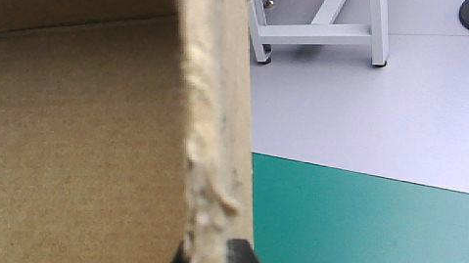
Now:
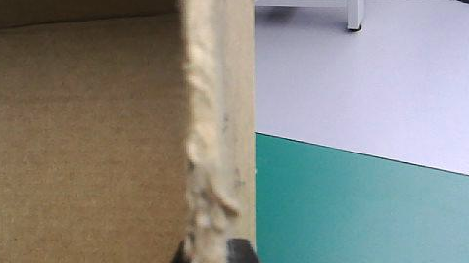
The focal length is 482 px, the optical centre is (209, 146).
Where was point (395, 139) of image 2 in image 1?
[420, 170]
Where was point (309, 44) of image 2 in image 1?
[335, 79]
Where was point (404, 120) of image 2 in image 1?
[429, 152]
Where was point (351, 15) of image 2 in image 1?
[375, 51]
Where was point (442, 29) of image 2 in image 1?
[466, 64]
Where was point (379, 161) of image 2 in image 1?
[387, 182]
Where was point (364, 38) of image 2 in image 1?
[389, 73]
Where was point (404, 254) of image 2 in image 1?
[407, 261]
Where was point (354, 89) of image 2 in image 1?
[380, 122]
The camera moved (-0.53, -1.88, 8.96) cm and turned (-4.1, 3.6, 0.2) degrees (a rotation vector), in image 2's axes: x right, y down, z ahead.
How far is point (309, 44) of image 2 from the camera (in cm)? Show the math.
Match in image 1: (335, 79)
Lens distortion: small
Corrected for the turn = (335, 79) rotated by (4.1, -3.6, -0.2) degrees = (304, 44)
Shift in x = 304 − 309 = -5 px, too small to triangulate
Depth by eye ≈ 212.9 cm
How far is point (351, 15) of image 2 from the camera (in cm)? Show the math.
Match in image 1: (375, 51)
Lens distortion: small
Corrected for the turn = (375, 51) rotated by (4.1, -3.6, -0.2) degrees = (344, 16)
Shift in x = 344 − 351 = -7 px, too small to triangulate
Depth by eye ≈ 209.1 cm
